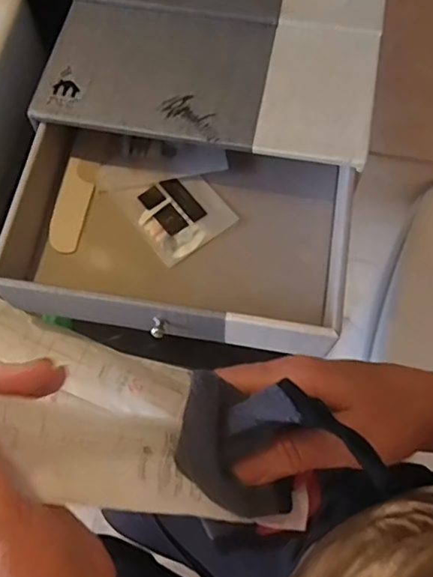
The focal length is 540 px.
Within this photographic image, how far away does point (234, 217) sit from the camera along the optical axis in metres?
0.425

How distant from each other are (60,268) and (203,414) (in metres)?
0.206

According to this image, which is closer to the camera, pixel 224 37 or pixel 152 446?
pixel 152 446

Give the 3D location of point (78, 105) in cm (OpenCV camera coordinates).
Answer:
(-10.3, -13.7, 39.6)

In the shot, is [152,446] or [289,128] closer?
[152,446]

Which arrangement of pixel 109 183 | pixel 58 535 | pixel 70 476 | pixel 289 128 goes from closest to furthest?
pixel 58 535
pixel 70 476
pixel 289 128
pixel 109 183

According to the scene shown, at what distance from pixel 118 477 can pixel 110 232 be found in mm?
218

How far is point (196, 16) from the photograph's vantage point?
0.421m

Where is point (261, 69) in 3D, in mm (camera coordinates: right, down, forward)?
(34, -165, 403)

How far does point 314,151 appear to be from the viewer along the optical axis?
378 millimetres

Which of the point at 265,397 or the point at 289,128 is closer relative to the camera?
the point at 265,397

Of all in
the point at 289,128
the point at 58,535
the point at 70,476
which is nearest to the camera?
the point at 58,535

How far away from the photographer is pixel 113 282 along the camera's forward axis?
1.323 ft

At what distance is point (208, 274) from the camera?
1.343ft

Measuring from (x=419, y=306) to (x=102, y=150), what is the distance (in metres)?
0.486

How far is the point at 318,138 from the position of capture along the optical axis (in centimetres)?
38.0

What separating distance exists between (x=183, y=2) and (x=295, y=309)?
259 mm

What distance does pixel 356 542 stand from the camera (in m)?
0.395

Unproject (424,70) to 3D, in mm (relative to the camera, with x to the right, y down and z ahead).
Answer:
(221, -232, 576)

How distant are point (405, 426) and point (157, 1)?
36.5 cm

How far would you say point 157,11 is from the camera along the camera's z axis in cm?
42.5

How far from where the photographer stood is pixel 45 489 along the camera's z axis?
0.238 metres

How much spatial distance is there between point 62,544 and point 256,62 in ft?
1.137
